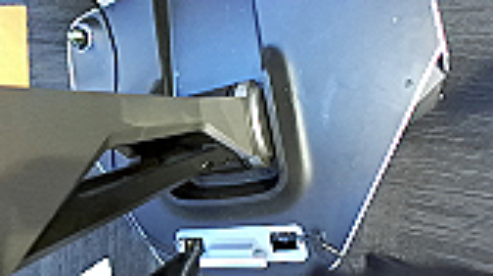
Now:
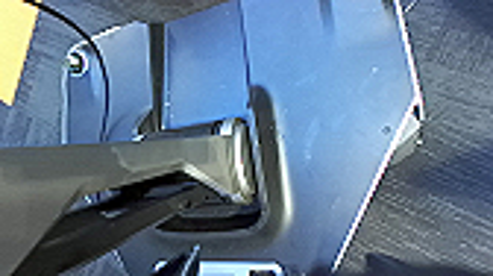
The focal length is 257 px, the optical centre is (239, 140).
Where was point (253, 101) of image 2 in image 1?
[266, 63]
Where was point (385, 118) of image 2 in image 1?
[407, 71]
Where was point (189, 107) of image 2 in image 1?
[199, 75]
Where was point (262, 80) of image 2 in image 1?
[274, 41]
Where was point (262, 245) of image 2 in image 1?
[282, 207]
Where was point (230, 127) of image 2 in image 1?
[245, 89]
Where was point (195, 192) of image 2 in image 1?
[215, 153]
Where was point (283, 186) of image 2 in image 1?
[300, 148]
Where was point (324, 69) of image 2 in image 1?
[340, 23]
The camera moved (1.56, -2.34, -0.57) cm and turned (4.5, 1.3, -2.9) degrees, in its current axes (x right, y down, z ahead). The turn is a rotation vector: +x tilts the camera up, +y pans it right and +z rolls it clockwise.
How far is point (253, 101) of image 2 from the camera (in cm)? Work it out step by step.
Same point in image 1: (266, 63)
Lens distortion: small
Corrected for the turn = (266, 63) rotated by (-4.5, -1.3, 2.9) degrees = (263, 86)
Parallax in y = 86 - 101 = -15 px
Pixels from centre = 86 - 140 = -54 px
Depth = (focal length * move down - pixels from centre * move ahead) / parallax = (257 * (-2.34) - (-54) * (-0.57)) / (-15) = (-601.38 - 30.78) / (-15) = -632.16 / (-15) = 42.1 cm
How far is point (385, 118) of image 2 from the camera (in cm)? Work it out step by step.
Same point in image 1: (407, 71)
Lens distortion: small
Corrected for the turn = (407, 71) rotated by (-4.5, -1.3, 2.9) degrees = (399, 101)
Parallax in y = 101 - 118 = -17 px
Pixels from centre = 101 - 140 = -39 px
Depth = (focal length * move down - pixels from centre * move ahead) / parallax = (257 * (-2.34) - (-39) * (-0.57)) / (-17) = (-601.38 - 22.23) / (-17) = -623.61 / (-17) = 36.7 cm
